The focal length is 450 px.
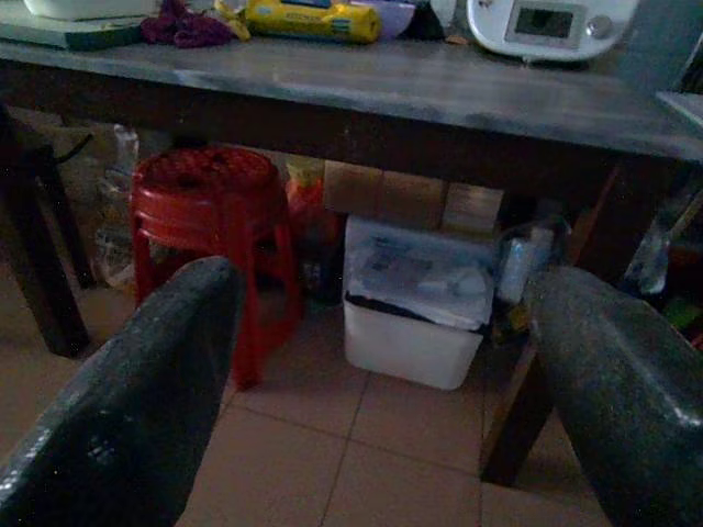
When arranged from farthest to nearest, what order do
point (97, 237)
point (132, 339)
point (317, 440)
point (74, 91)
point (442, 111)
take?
point (97, 237), point (317, 440), point (74, 91), point (442, 111), point (132, 339)

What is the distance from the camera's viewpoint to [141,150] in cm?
120.4

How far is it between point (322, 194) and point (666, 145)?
810 millimetres

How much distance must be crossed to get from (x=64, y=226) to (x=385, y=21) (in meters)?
0.93

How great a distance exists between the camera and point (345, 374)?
1052mm

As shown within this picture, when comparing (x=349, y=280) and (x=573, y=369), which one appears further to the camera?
(x=349, y=280)

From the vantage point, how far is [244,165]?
93.0cm

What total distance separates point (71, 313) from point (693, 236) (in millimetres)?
1337

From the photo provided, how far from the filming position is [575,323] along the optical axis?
81mm

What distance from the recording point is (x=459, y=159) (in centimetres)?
50.9

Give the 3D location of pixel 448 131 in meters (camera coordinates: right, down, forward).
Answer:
(0.106, -0.141, 0.490)

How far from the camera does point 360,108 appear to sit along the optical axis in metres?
0.49

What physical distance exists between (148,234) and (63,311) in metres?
0.34

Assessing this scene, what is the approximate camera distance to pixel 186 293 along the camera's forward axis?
7.9 cm

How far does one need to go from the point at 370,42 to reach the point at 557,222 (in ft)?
1.91

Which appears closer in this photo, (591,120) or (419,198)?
(591,120)

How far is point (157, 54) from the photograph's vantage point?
1.913ft

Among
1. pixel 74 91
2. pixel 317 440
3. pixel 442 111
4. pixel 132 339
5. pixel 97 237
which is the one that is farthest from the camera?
pixel 97 237

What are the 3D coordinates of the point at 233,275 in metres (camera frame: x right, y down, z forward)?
(-0.025, 0.004, 0.095)

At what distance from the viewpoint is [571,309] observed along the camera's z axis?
0.273 feet

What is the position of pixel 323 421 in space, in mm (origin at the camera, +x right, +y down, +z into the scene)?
(-63, 350, 950)

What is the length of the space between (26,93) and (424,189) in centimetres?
75.7

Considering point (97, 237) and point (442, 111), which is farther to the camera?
point (97, 237)
